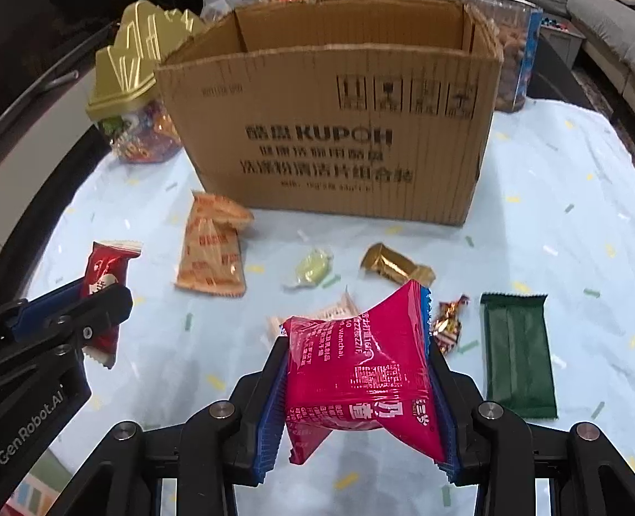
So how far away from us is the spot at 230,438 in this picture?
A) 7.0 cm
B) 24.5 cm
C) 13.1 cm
A

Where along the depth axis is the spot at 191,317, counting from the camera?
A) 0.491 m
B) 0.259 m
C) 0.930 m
B

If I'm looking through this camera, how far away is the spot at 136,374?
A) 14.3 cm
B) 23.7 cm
B

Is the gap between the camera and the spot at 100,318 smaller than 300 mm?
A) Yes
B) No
A

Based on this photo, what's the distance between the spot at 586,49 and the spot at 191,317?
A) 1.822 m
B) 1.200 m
A

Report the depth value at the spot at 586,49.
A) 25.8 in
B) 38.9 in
B

